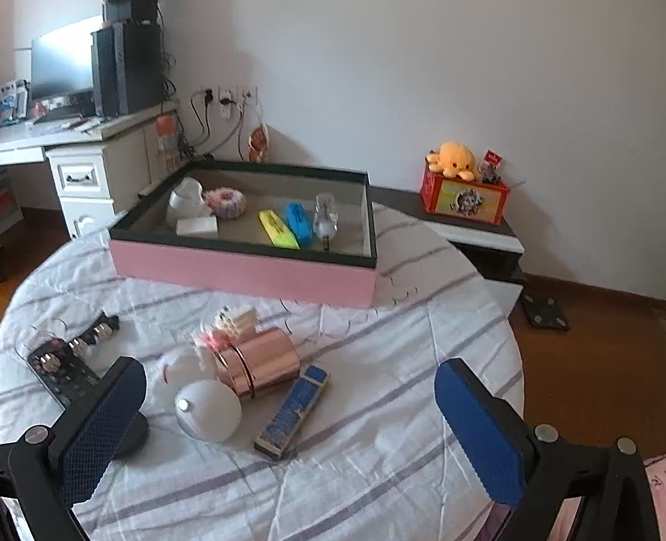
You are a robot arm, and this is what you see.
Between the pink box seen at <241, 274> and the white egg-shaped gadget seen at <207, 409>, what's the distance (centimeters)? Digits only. 15.3
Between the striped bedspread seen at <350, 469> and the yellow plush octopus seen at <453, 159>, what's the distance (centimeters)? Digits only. 118.0
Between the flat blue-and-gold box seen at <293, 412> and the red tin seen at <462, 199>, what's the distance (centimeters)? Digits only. 118.6
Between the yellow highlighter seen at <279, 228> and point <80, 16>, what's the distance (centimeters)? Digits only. 175.2
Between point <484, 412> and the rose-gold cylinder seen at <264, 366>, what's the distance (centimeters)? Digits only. 17.0
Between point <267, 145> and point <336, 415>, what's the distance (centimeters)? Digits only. 132.8
